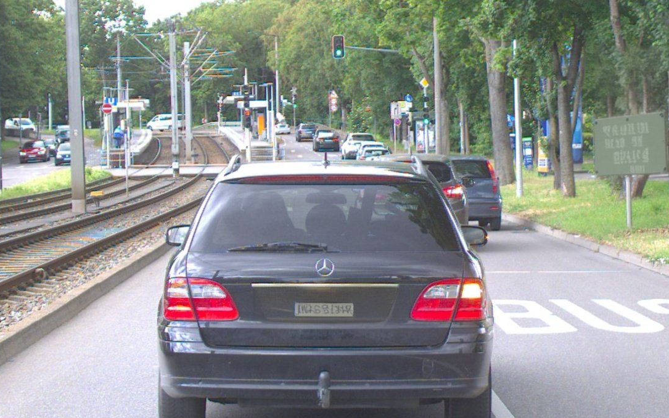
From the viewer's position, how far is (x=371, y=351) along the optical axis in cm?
1025

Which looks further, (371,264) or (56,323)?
(56,323)

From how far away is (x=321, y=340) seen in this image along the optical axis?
403 inches

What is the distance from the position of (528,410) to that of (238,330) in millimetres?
2955

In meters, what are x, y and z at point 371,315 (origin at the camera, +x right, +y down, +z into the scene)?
(0.18, 0.52, 10.30)

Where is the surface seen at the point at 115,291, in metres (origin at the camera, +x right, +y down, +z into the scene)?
(-2.27, 0.85, 21.90)

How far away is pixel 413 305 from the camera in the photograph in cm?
1032

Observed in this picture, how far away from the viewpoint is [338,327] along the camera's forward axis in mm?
10320

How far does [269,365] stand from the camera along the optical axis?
1016 cm

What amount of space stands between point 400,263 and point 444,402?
699mm

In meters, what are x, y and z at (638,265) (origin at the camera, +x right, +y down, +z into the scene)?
(4.08, 0.75, 28.37)

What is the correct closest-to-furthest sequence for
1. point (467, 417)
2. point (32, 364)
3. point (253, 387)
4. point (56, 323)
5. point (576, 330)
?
point (253, 387) → point (467, 417) → point (32, 364) → point (56, 323) → point (576, 330)

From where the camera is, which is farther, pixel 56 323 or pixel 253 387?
pixel 56 323

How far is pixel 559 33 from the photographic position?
4558cm

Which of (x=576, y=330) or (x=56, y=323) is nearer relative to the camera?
(x=56, y=323)

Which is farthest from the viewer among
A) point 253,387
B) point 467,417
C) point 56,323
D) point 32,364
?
point 56,323

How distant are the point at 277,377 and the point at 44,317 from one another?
795cm

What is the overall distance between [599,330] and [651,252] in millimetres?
11295

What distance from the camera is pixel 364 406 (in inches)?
398

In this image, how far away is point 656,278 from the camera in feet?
83.9

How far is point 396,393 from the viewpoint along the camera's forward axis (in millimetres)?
10137

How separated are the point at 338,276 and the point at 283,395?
63 cm

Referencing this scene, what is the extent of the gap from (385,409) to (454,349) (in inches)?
17.3
